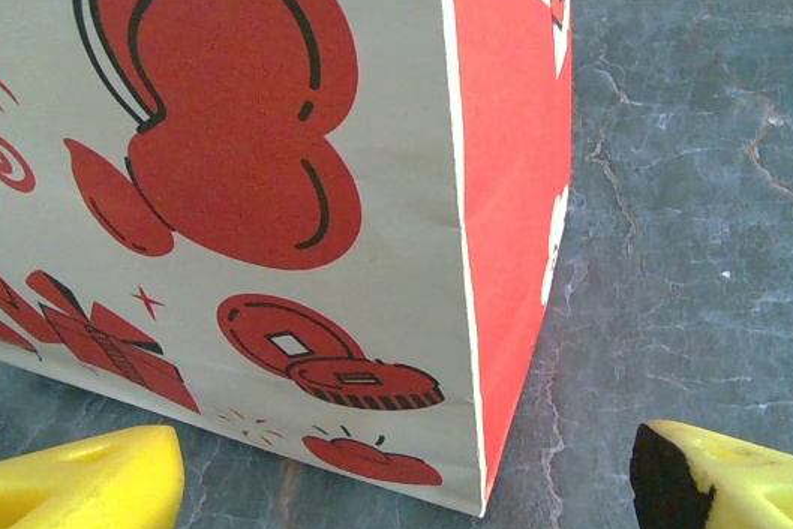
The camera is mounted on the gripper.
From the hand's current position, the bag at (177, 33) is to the left.
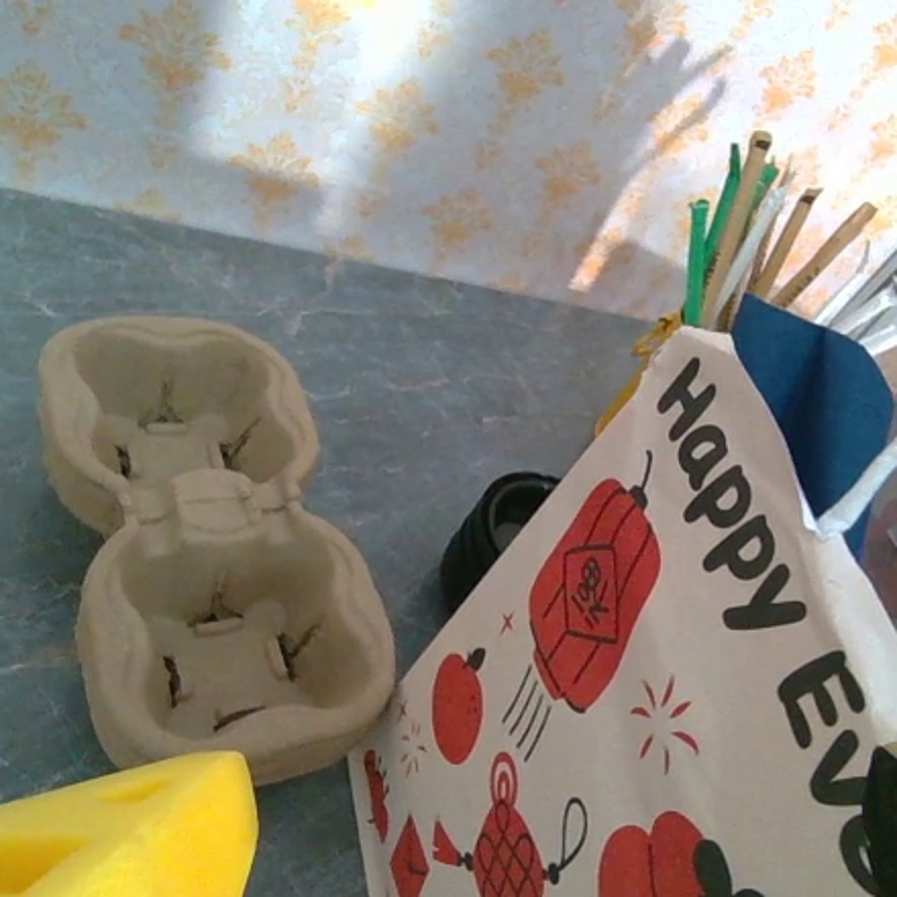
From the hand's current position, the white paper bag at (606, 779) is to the right.
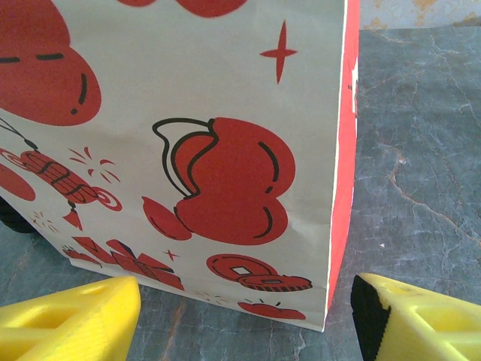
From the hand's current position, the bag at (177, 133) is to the left.
